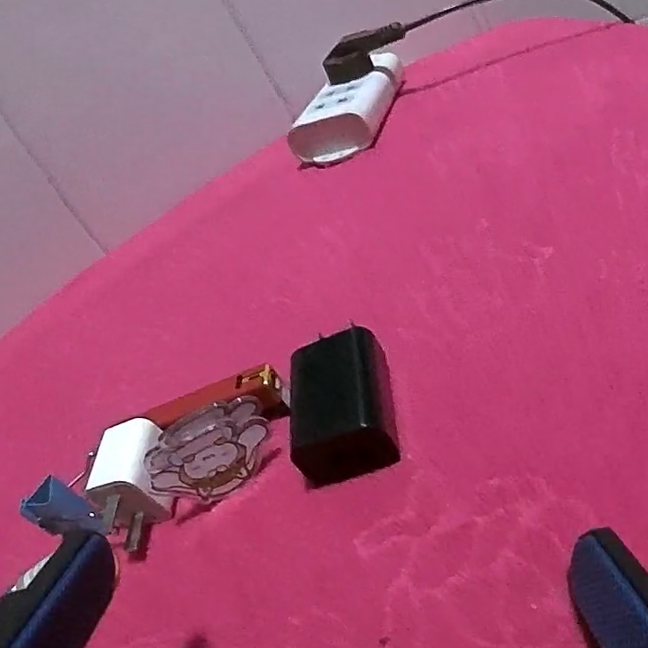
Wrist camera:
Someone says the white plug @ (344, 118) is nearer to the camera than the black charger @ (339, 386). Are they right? No
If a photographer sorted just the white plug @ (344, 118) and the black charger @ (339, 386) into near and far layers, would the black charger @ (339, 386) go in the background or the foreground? The foreground
